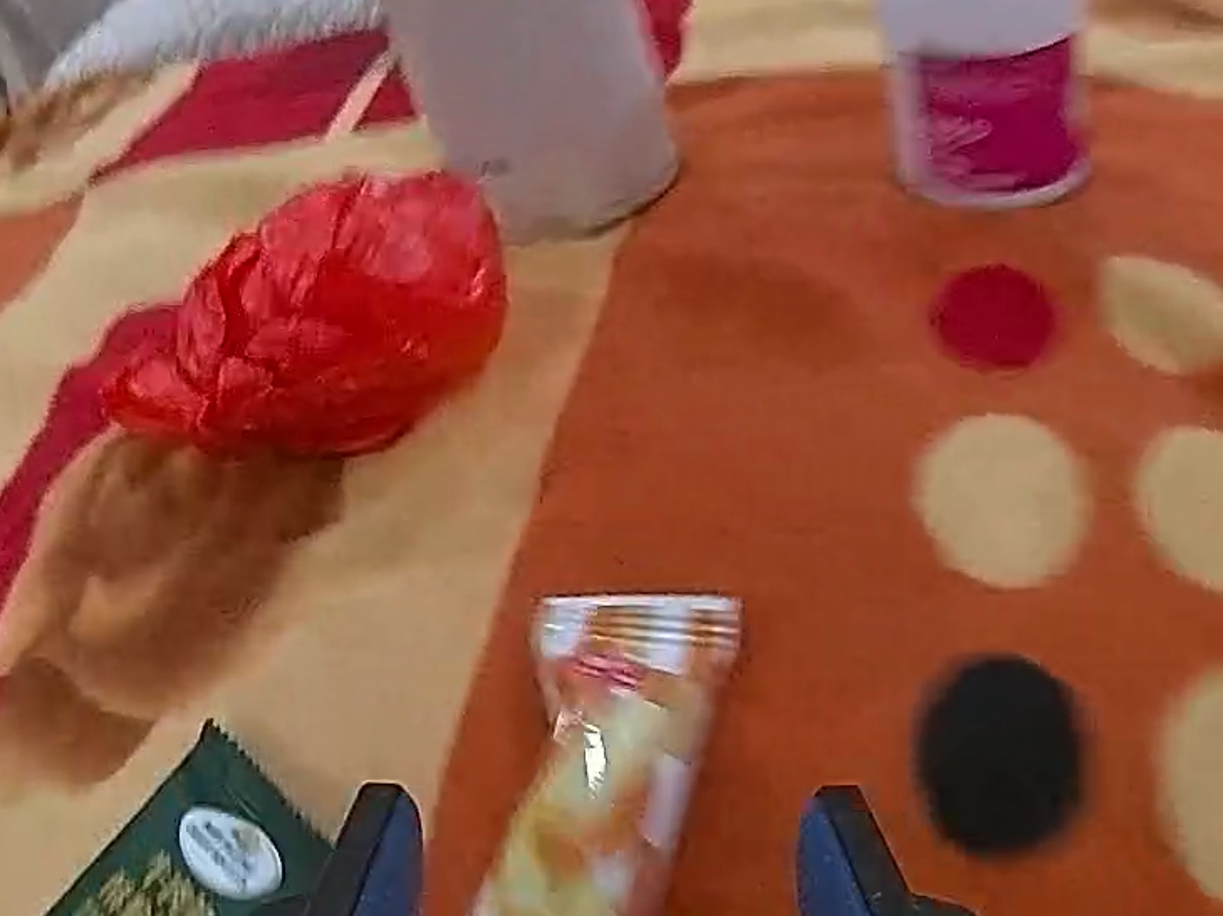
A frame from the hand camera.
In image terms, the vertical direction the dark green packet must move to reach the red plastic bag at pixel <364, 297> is up.
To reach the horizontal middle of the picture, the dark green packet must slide right.
